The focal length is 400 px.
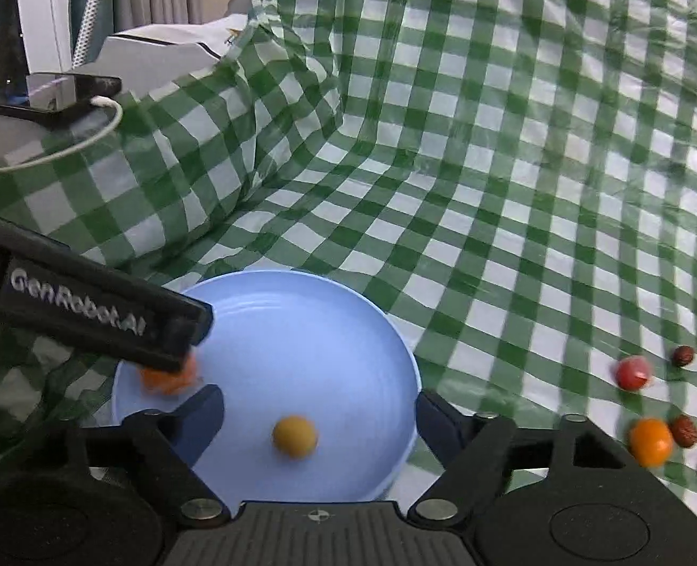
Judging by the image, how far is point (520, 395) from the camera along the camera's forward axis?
27.2cm

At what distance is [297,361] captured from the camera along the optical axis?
273 millimetres

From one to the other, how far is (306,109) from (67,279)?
1.422 ft

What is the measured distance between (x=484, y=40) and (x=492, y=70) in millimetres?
44

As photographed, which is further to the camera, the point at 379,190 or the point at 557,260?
the point at 379,190

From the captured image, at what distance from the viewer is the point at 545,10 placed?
0.380 m

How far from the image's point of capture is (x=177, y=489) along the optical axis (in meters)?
0.058

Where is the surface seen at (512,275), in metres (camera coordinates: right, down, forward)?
(0.163, -0.009, 0.371)

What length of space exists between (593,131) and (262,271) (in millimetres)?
442

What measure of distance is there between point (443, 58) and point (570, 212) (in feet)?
0.834

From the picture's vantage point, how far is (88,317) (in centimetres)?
8.2

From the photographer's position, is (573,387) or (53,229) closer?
(53,229)

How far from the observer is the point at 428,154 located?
1.598 feet

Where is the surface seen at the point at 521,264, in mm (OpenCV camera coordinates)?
(179, -20, 383)

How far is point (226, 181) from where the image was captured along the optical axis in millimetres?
367

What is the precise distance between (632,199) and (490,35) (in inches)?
10.96

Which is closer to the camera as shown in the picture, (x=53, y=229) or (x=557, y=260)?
(x=53, y=229)

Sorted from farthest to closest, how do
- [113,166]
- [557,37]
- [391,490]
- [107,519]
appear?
[557,37] > [113,166] > [391,490] > [107,519]

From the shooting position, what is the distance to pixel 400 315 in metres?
0.325

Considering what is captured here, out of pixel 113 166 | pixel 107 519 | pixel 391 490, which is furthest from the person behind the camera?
pixel 113 166

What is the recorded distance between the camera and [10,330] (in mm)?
194

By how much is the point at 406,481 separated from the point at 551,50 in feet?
1.687

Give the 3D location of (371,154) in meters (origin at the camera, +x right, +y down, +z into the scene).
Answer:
(0.031, -0.171, 0.511)
